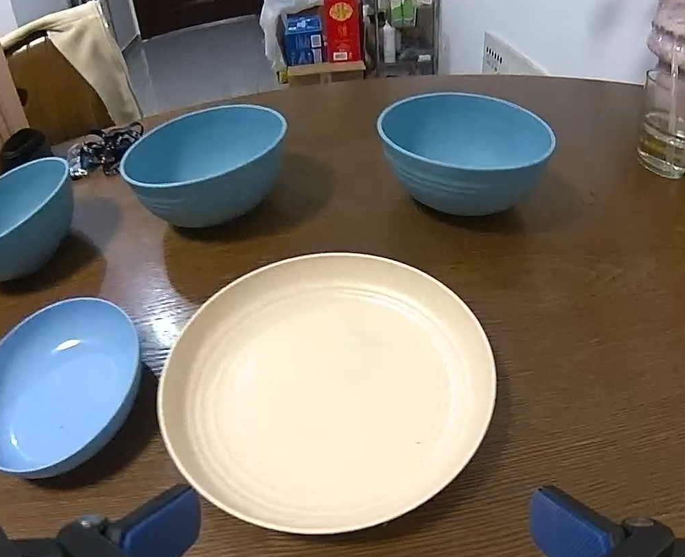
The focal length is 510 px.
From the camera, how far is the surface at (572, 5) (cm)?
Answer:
About 92.8 centimeters.
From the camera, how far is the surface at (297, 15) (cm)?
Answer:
About 201.5 centimeters.
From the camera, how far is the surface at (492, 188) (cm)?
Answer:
About 36.4 centimeters.
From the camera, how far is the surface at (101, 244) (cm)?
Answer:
About 44.8 centimeters.
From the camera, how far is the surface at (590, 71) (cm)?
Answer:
About 92.8 centimeters.
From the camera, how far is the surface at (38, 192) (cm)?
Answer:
About 46.4 centimeters.
